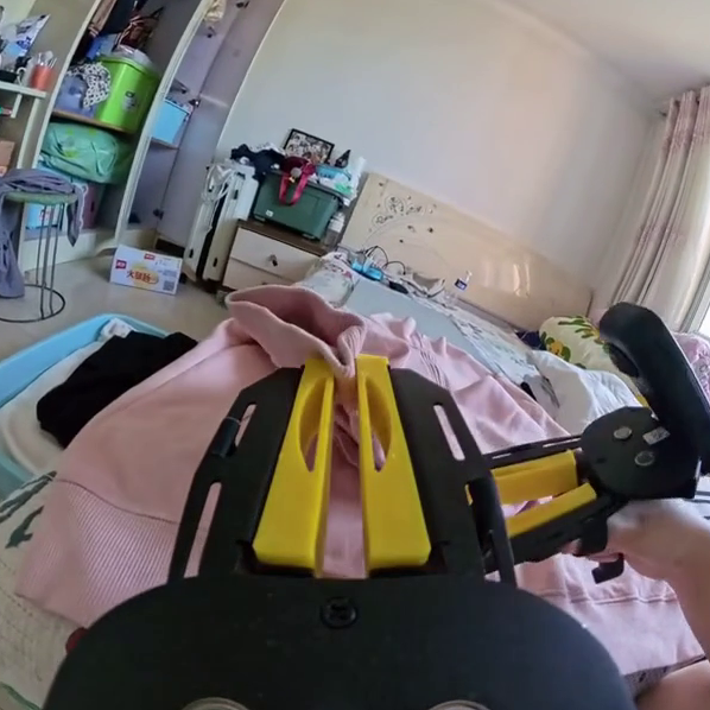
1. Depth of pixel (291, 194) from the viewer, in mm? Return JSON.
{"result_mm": 1924}
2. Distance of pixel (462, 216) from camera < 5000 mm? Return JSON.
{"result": true}
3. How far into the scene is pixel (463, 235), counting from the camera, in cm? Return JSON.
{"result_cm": 228.4}
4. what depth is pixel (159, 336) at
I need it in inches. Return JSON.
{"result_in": 31.1}
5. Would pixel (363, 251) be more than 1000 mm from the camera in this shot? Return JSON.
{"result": true}
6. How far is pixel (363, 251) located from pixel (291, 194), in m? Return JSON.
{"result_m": 0.589}
